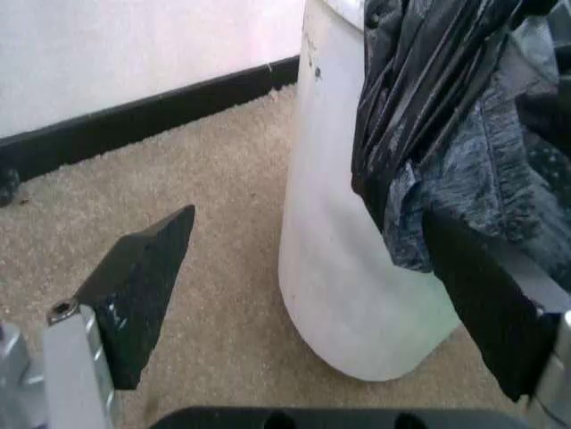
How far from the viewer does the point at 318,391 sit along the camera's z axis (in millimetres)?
318

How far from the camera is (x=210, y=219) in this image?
0.419 m

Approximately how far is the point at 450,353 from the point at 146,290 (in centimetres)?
39.9

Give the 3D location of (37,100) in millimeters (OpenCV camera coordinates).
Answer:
(-313, -110, 361)

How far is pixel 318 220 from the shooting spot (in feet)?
0.767

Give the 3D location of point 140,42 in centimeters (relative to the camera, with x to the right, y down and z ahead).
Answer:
(-20.8, -18.9, 41.4)

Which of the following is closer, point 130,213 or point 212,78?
point 130,213

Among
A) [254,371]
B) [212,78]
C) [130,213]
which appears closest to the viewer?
[254,371]

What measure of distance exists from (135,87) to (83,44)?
0.080 metres

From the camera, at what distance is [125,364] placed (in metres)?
0.079

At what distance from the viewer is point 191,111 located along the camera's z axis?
521mm

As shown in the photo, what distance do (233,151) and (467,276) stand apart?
1.496 ft

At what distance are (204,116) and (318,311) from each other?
385mm

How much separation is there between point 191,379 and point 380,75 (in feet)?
0.919

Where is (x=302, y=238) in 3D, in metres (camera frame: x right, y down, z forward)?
(0.016, 0.015, 0.262)

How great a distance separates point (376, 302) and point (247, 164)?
1.058ft

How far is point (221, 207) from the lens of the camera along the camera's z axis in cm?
43.5

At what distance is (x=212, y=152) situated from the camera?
1.634 feet

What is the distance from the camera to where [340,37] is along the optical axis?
0.170 meters

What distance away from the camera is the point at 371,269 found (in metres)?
0.221

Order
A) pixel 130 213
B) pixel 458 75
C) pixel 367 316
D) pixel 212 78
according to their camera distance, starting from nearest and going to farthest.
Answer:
pixel 458 75, pixel 367 316, pixel 130 213, pixel 212 78

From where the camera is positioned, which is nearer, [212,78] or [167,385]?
[167,385]

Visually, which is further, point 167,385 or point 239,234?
point 239,234
